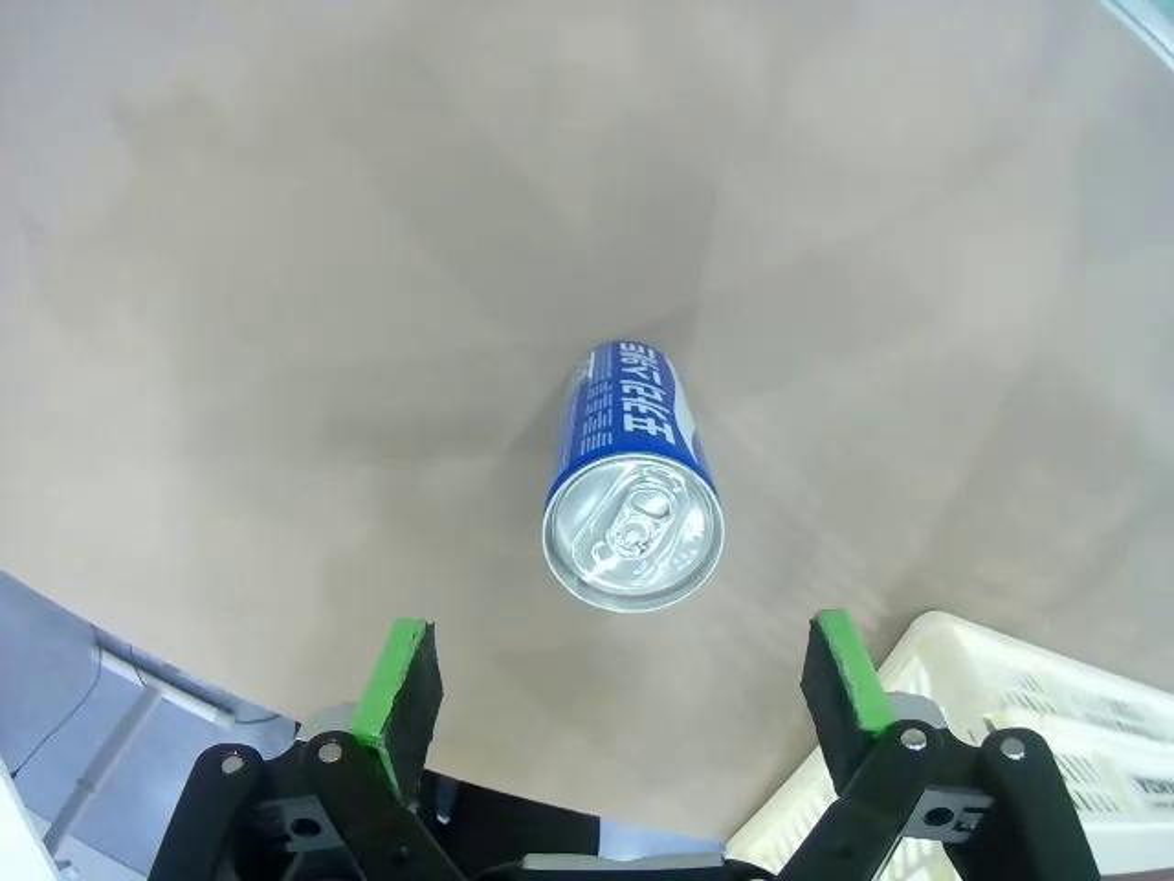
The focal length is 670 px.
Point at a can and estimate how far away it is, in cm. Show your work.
Position in the image: (633, 527)
Endpoints: (556, 475), (710, 475)
Apparent size = 710 - 556 = 154 px
True size ≈ 4.3 cm
Distance = focal length × true size / apparent size = 670 × 4.3 / 154 = 18.7 cm
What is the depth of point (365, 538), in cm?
34.1
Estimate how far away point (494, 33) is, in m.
0.243
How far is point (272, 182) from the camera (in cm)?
27.0
